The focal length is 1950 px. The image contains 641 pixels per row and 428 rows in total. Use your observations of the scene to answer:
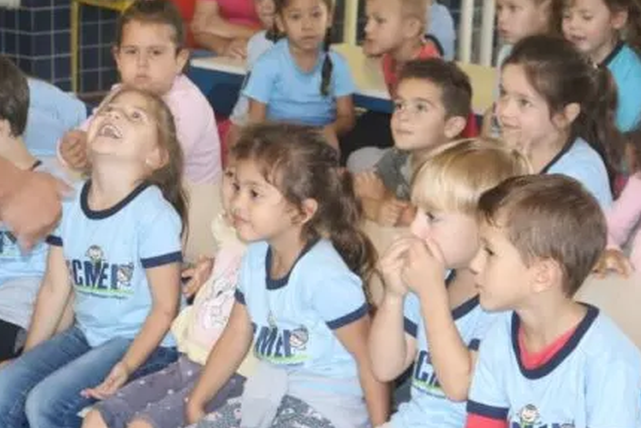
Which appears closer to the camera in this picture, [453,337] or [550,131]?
[453,337]

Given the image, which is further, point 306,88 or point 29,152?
point 306,88

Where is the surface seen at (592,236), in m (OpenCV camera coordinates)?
(0.44, 0.04, 3.21)

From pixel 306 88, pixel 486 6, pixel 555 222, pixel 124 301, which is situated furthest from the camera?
pixel 486 6

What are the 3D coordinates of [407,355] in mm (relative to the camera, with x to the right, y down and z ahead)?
(157, 256, 3567)

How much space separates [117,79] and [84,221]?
4.62m

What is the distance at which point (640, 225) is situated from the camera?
4.33m

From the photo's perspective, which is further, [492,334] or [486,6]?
[486,6]

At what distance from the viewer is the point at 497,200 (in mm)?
3249

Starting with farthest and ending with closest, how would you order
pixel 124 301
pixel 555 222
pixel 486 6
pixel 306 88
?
1. pixel 486 6
2. pixel 306 88
3. pixel 124 301
4. pixel 555 222

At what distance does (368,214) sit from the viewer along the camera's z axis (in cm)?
448

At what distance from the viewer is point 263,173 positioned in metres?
3.68

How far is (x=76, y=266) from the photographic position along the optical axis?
4.14 m

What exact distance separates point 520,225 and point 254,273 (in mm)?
737

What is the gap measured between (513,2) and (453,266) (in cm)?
250

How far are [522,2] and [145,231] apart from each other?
2143mm

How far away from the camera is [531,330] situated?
322 centimetres

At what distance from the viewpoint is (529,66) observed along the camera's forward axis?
427 cm

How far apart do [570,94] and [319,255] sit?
0.86 metres

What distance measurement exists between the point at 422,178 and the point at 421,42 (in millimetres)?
2784

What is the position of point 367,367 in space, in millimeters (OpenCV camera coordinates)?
(86, 285, 3656)

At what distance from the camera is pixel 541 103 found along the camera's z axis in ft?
14.0

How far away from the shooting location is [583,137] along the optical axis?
4395mm
